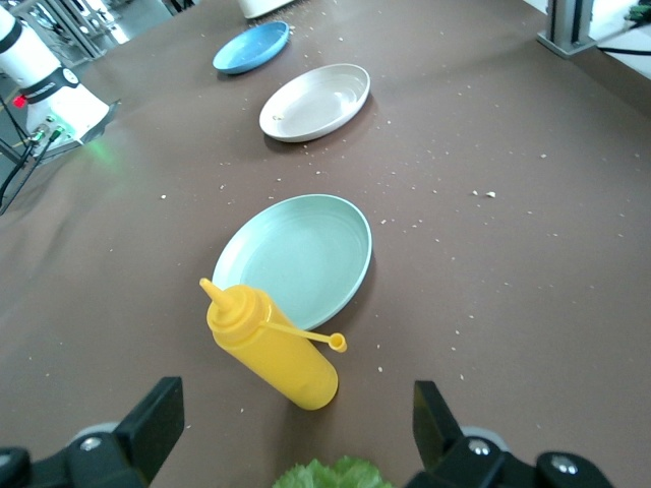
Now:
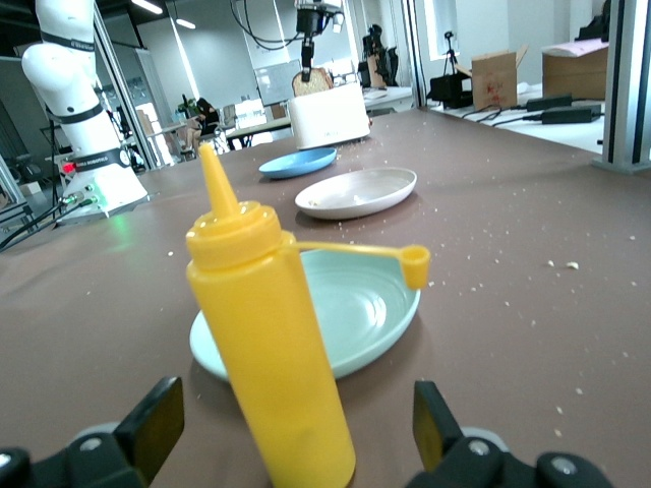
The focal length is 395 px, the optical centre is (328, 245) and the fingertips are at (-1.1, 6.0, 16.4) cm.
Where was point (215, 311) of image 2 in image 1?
[240, 358]
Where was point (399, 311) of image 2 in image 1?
[359, 256]
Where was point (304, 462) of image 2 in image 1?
[307, 395]
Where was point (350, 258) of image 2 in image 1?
[318, 203]
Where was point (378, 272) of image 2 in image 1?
[341, 216]
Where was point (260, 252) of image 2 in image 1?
[257, 329]
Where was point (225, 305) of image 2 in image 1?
[245, 356]
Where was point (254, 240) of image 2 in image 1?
[252, 324]
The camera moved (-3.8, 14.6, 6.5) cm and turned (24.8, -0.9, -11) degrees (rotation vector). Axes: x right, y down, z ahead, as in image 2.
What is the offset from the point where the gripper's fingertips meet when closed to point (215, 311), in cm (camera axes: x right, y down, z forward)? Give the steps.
Same point in image 1: (240, 358)
Lens distortion: small
With the camera's turn undone = (240, 358) rotated by (-24.8, 0.9, 11) degrees = (181, 557)
Disparity in y = 557 - 311 = 246 px
Pixels from centre = 557 - 245 = 312 px
Depth = (focal length * move down - pixels from centre * move ahead) / disparity = (395 * 14.6 - 312 * 6.5) / 246 = (5767 - 2028) / 246 = 3739 / 246 = 15.2 cm
Right of the camera = (x - centre x) * depth / focal length = (215 - 328) * 15.2 / 395 = -4.3 cm
Down from the camera = (y - centre y) * depth / focal length = (311 - 245) * 15.2 / 395 = 2.5 cm
From the fingertips = (right, down, depth) - fingertips = (-4.3, 2.5, 15.2) - (-1.1, 6.0, 16.4) = (-3.2, -3.5, -1.2) cm
If I closed now, would that point be between the fingertips? no
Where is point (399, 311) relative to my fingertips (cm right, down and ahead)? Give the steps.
Same point in image 1: (359, 256)
Lens distortion: small
With the camera's turn undone = (359, 256) rotated by (-24.8, 0.9, 11) degrees = (348, 448)
Disparity in y = 448 - 311 = 137 px
Pixels from centre = 448 - 245 = 203 px
Depth = (focal length * move down - pixels from centre * move ahead) / disparity = (395 * 14.6 - 203 * 6.5) / 137 = (5767 - 1319.5) / 137 = 4447.5 / 137 = 32.5 cm
Right of the camera = (x - centre x) * depth / focal length = (399 - 328) * 32.5 / 395 = 5.8 cm
Down from the camera = (y - centre y) * depth / focal length = (311 - 245) * 32.5 / 395 = 5.4 cm
From the fingertips = (right, down, depth) - fingertips = (5.8, 5.4, 32.5) - (-1.1, 6.0, 16.4) = (6.9, -0.6, 16.1) cm
If I closed now, would that point be between the fingertips? no
